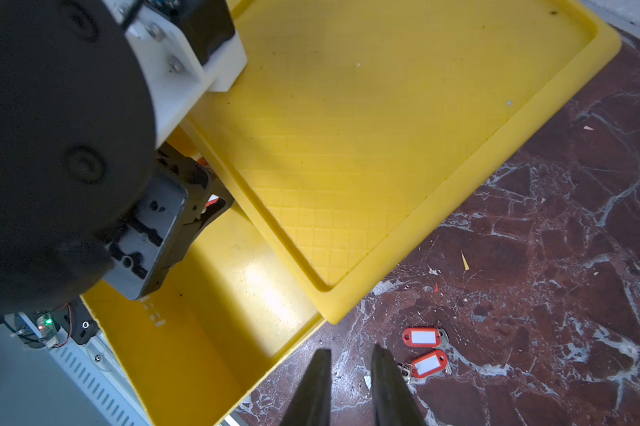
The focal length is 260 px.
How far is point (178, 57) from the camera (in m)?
0.12
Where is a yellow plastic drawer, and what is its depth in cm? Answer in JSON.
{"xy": [398, 84], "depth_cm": 14.6}
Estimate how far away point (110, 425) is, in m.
0.38
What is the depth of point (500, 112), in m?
0.14
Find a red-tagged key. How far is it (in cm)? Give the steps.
Position in the image: (428, 364)
Edges: (411, 370), (447, 357)
Size in the image = sqrt((447 - 411)**2 + (370 - 357)**2) = 38 px
Actual size ~ 5.0 cm
Depth = focal length * actual size / size in the image = 260 * 5.0 / 38 = 34.2 cm
